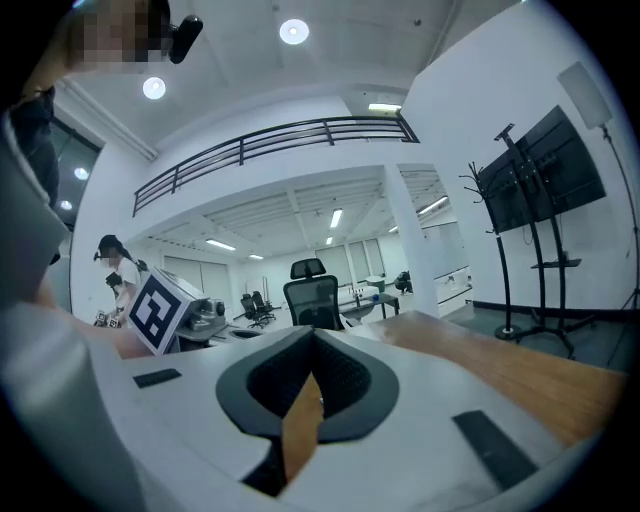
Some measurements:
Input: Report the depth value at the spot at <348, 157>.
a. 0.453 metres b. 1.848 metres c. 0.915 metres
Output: b
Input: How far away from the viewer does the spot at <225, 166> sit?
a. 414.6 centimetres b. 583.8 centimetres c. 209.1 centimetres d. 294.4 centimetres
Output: c
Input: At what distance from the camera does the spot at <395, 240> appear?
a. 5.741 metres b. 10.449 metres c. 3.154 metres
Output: a
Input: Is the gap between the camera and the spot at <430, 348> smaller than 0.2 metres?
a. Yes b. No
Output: b
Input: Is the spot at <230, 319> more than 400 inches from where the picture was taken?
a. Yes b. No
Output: b
